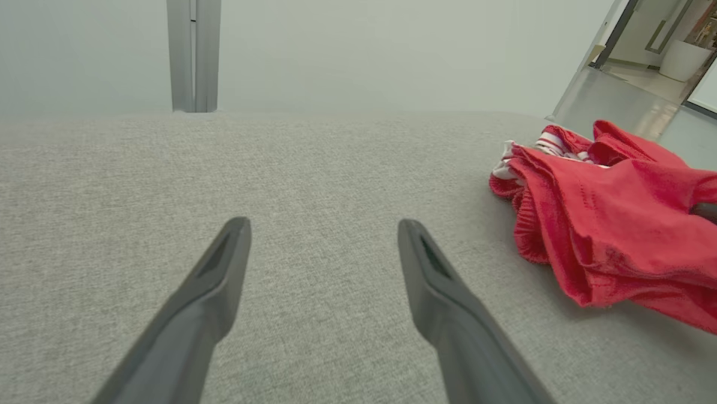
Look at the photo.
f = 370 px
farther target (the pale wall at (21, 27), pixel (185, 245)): The pale wall at (21, 27).
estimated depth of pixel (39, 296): 13.5 centimeters.
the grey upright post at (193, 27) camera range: 53.2 centimeters.
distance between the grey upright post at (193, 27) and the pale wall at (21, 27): 22.3 centimeters.
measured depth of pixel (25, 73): 44.8 centimeters.
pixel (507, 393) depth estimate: 6.5 centimeters.
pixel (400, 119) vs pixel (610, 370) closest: Pixel (610, 370).
